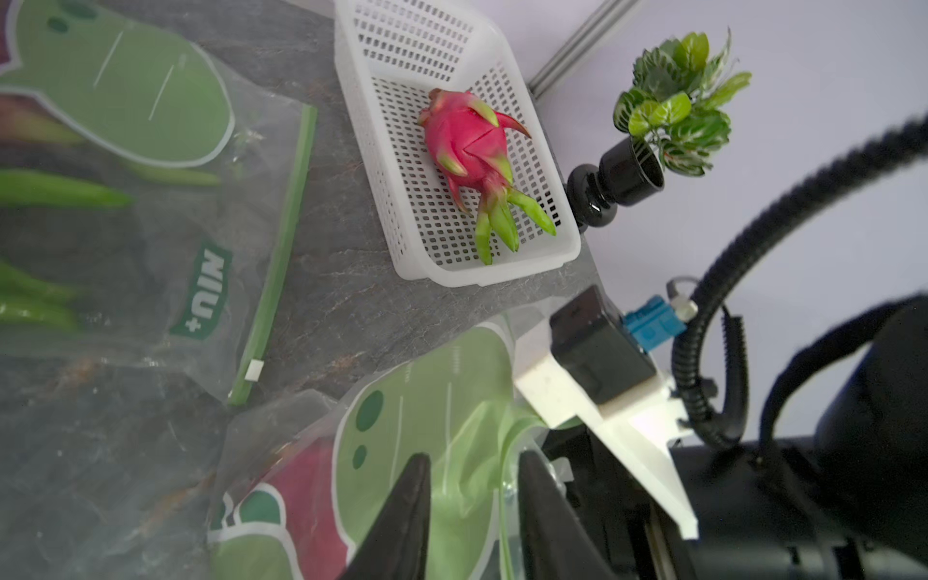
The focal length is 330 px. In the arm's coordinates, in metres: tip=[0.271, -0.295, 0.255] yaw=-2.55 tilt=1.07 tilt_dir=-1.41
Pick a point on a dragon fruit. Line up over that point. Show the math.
Dragon fruit: at (465, 136)
Spot straight below the gripper: (290, 460)
Gap right in the picture ~ 0.101 m
Gap up in the picture ~ 0.324 m
Picture right, in the arm's axes = (cos(yaw), sin(yaw)) = (cos(-2.55), sin(-2.55)) = (-0.830, -0.558)
Picture up, in the arm's axes = (-sin(yaw), cos(yaw)) = (0.558, -0.830)
Move = gap right * picture right + gap up * picture up = 0.101 * (-0.830, -0.558) + 0.324 * (0.558, -0.830) = (0.097, -0.325) m
Target = tip + move = (0.271, -0.295) + (0.097, -0.325) = (0.368, -0.620) m
Distance to move = sqrt(0.097**2 + (-0.325)**2) = 0.339 m
Lined up already (within 0.02 m)? 0.339 >= 0.02, so no
